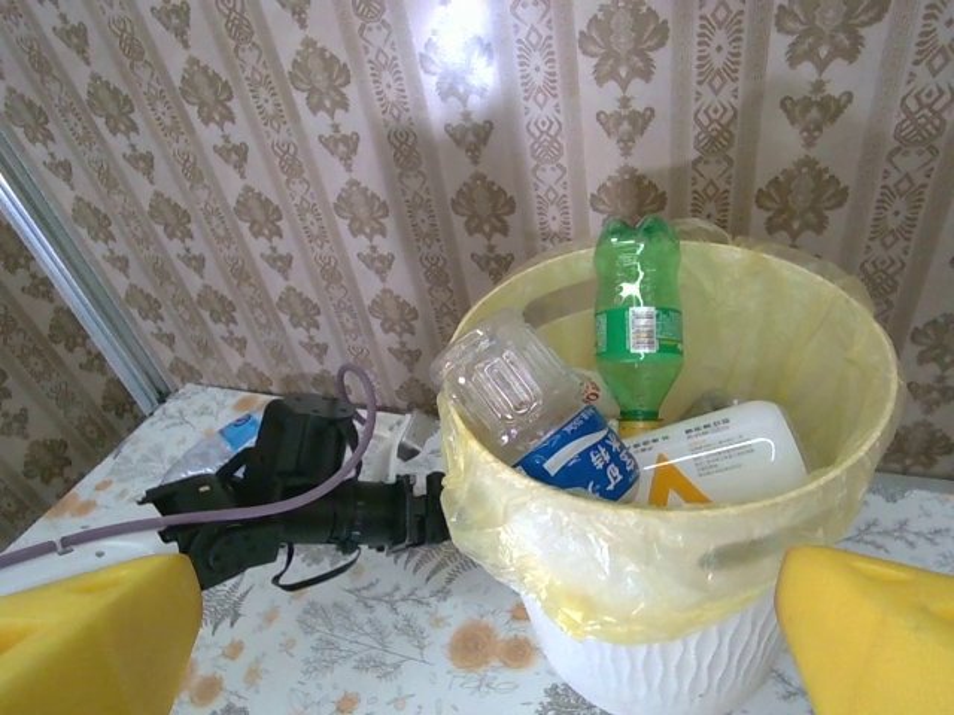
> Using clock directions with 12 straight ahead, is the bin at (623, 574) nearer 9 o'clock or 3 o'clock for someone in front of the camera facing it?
9 o'clock
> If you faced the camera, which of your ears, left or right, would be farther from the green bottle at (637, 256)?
right
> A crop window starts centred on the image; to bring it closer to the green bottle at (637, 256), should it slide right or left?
right
